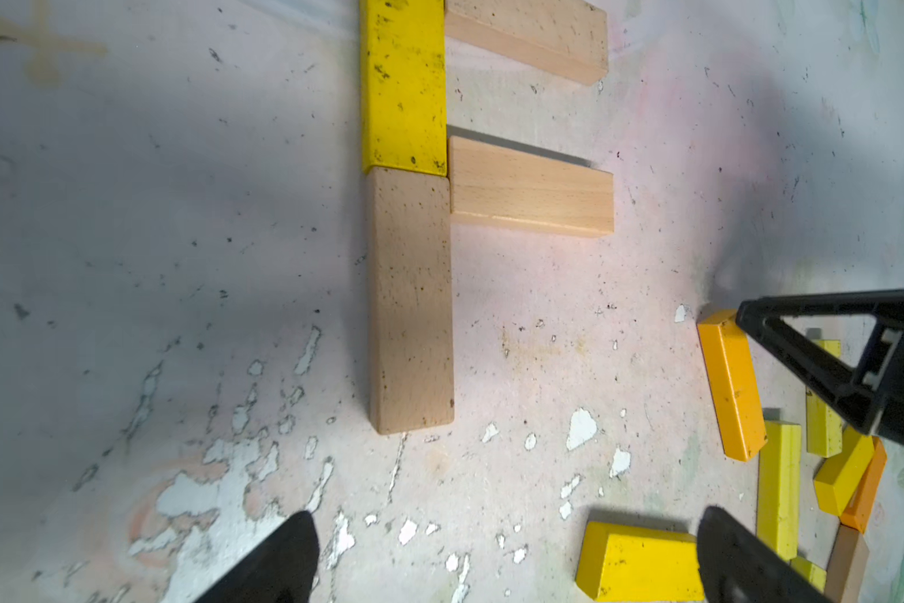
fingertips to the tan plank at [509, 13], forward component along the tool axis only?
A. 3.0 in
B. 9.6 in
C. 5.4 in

C. 5.4 in

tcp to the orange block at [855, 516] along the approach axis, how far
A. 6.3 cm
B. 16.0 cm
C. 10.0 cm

B. 16.0 cm

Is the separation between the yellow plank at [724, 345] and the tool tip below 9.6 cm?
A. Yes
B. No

B. No

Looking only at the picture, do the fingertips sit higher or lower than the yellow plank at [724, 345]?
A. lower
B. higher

A. lower

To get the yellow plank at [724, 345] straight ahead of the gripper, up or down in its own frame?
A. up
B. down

B. down

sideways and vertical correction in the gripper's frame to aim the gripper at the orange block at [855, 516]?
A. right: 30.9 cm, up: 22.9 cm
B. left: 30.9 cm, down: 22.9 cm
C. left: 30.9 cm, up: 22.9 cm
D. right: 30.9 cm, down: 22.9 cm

D. right: 30.9 cm, down: 22.9 cm

